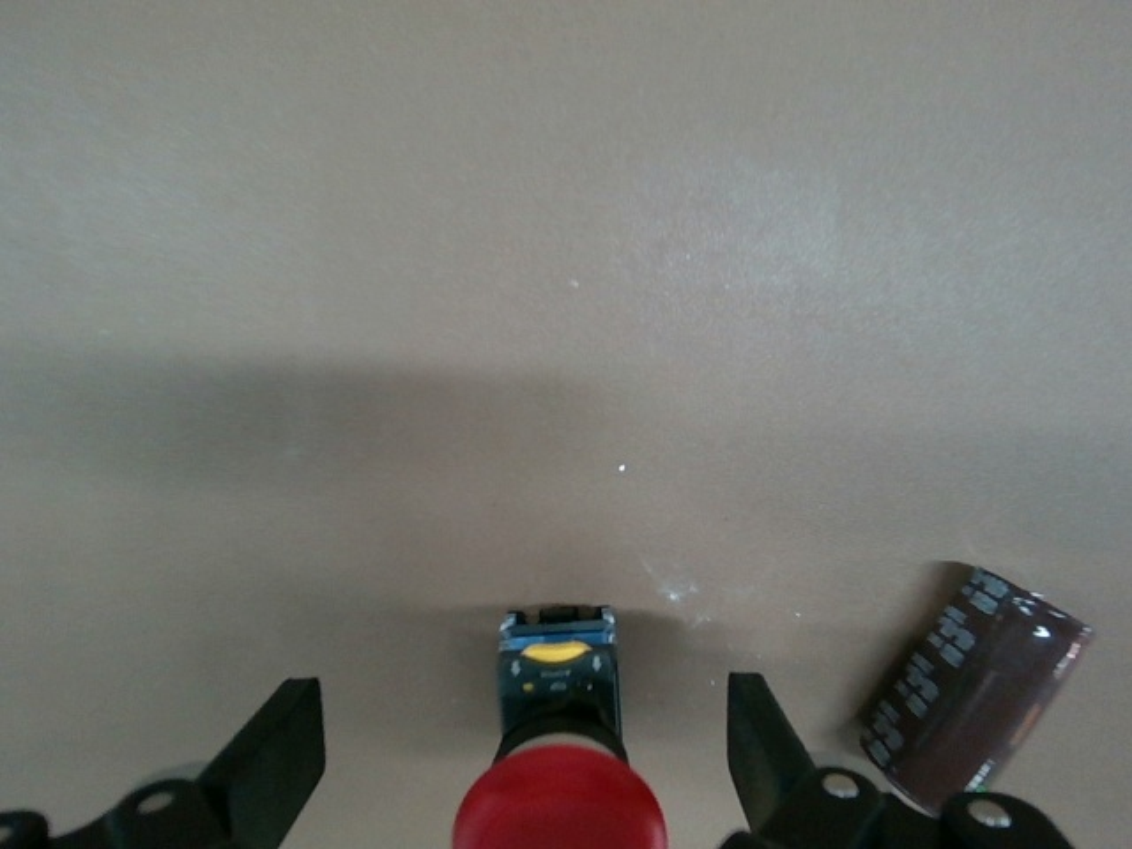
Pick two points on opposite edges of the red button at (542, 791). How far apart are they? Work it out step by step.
Physical span ~ 3.2 cm
Opposite edges: (467, 791), (651, 791)
Apparent span = 651 - 467 = 184 px
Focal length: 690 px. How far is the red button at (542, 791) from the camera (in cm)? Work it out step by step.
Distance = focal length * physical span / apparent span = 690 * 3.2 / 184 = 12.0 cm
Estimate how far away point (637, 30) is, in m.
0.17
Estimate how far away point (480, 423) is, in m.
0.18
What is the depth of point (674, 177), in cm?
17.5
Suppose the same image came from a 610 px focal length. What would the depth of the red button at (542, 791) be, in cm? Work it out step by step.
Distance = focal length * physical span / apparent span = 610 * 3.2 / 184 = 10.6 cm
